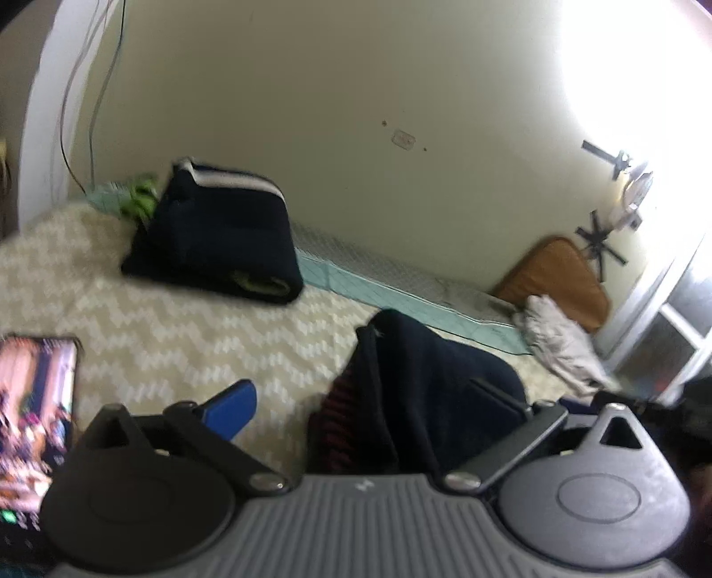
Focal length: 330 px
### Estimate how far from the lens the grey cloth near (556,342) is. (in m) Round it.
0.51 m

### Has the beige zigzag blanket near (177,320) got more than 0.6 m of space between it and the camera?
no

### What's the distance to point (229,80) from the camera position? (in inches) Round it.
15 in

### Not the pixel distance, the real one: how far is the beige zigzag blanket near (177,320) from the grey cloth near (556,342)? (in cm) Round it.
57 cm

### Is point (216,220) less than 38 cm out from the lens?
yes

